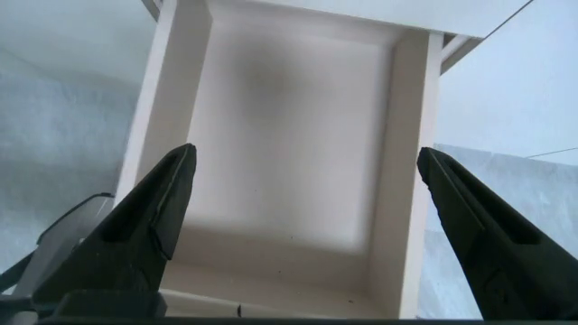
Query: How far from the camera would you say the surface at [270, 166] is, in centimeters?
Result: It's 46 cm away.
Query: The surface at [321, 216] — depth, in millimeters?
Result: Approximately 462 mm.
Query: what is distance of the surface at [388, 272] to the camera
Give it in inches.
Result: Looks like 15 in.
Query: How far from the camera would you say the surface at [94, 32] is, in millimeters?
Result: The camera is 442 mm from the surface at [94, 32].
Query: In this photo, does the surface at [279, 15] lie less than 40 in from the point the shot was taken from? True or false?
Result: True
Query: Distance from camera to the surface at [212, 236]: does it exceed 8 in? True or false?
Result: True
